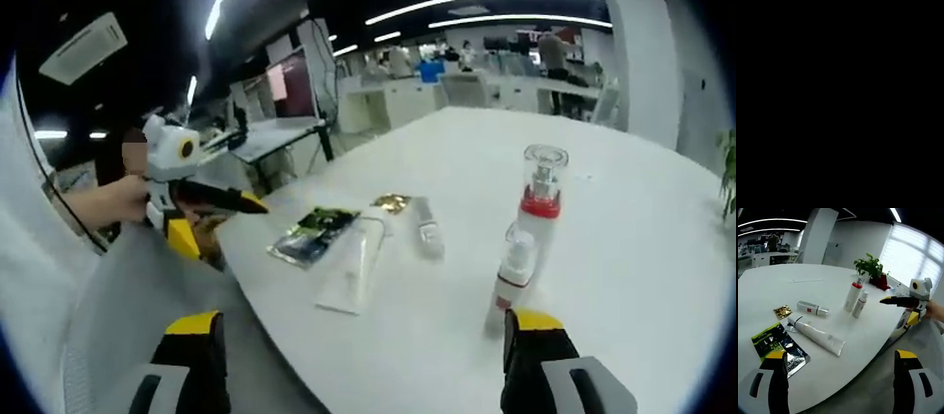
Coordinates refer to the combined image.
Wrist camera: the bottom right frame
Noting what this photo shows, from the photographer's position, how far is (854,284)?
35.7cm

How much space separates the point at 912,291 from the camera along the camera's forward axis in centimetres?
24.3

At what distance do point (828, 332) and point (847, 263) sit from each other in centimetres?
318.1

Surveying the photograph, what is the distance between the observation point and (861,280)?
344mm

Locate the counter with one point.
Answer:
[757,289]

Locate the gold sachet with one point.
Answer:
(782, 311)

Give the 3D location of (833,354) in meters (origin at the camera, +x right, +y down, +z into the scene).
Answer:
(-0.021, 0.119, 0.233)

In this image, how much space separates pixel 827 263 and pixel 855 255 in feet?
4.605

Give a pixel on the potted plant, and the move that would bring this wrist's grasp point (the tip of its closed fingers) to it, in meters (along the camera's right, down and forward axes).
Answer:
(870,268), offset (0.337, -0.537, 0.798)

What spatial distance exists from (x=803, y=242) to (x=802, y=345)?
3.197 metres

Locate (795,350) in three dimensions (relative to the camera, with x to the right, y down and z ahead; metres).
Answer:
(-0.117, 0.104, 0.199)

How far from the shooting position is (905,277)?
72.47 inches

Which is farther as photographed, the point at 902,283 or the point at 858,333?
the point at 902,283

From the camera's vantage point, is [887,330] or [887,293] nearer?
[887,330]

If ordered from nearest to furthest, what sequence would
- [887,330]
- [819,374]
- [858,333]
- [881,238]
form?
[819,374], [858,333], [887,330], [881,238]

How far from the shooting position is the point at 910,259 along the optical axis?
158.1 centimetres

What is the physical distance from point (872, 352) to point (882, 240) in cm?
295.5

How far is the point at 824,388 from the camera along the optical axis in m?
0.148

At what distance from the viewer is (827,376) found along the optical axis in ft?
0.578

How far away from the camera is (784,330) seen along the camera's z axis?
0.764 feet
